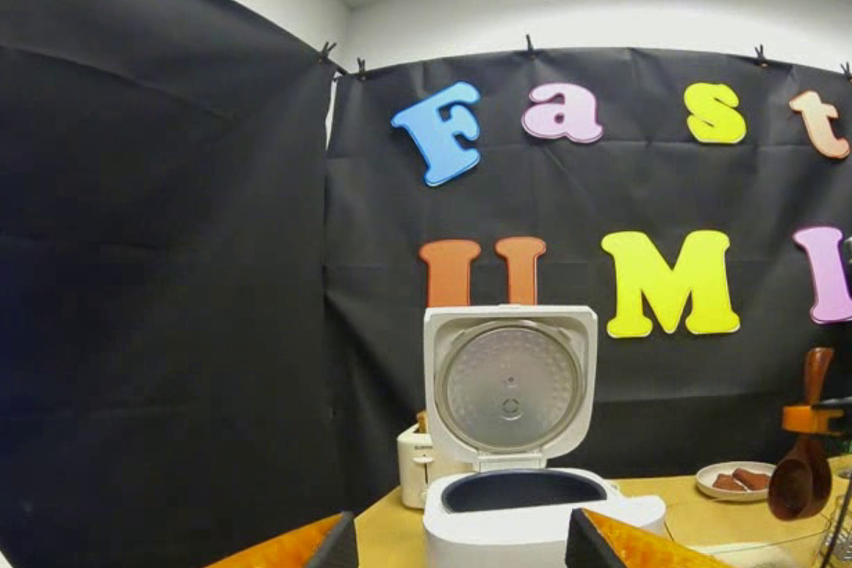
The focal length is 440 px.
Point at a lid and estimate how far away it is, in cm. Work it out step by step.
Pixel: (510, 355)
Edge pixels: (425, 387), (592, 387)
Span in the image = 592 − 425 = 167 px
Real span ≈ 21.5 cm
Distance from the camera = focal length × real span ÷ span in the image = 440 × 21.5 ÷ 167 = 56.6 cm
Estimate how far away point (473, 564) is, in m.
0.288
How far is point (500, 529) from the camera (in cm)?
30.8
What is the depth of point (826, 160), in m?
0.834
